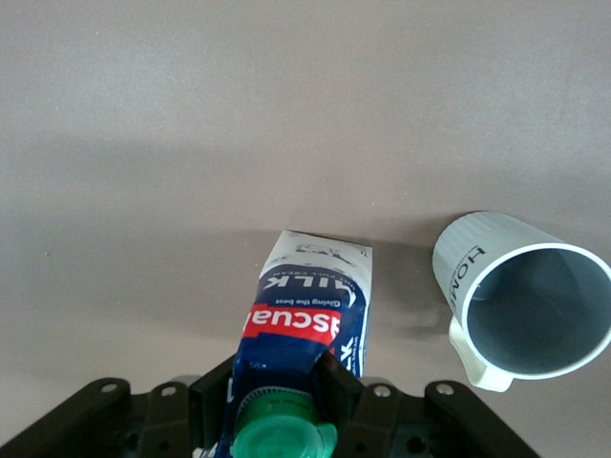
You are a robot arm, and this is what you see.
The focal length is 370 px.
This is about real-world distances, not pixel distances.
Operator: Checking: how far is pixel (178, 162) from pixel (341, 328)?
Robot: 0.215 m.
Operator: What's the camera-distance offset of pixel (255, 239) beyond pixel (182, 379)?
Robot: 0.190 m.
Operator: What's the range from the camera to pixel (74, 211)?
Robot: 0.321 m.
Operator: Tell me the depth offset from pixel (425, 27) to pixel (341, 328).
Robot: -0.106 m.
